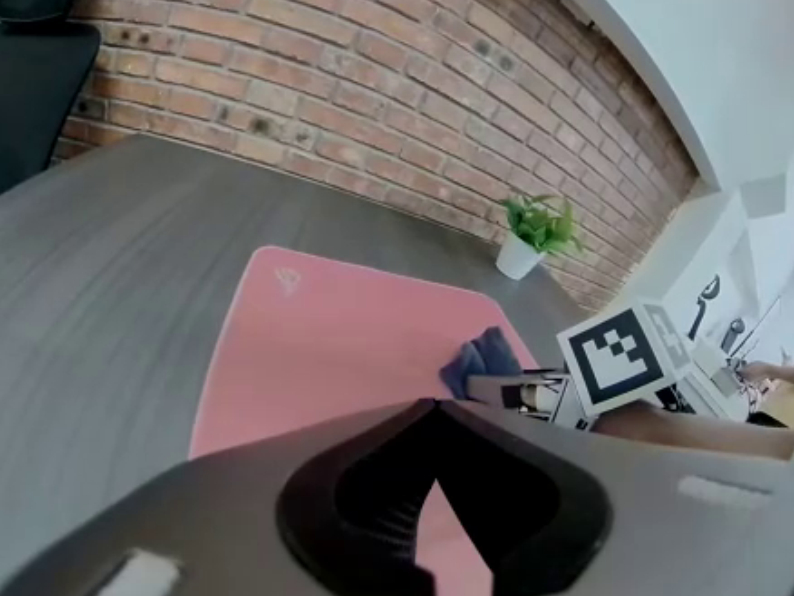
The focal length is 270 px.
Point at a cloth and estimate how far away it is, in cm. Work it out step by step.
Location: (490, 354)
Edge pixels: (444, 381), (510, 348)
Size in the image = sqrt((510 - 444)^2 + (381 - 348)^2) = 74 px
True size: about 8.3 cm
Distance from the camera = focal length * true size / size in the image = 270 * 8.3 / 74 = 30.3 cm
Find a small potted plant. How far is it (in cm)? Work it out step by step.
Location: (537, 232)
Edge pixels: (506, 237), (573, 237)
Size in the image = 573 - 506 = 67 px
True size: about 15.7 cm
Distance from the camera = focal length * true size / size in the image = 270 * 15.7 / 67 = 63.3 cm
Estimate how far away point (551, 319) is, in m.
0.56
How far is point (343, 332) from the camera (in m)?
0.28
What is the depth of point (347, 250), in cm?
42.3
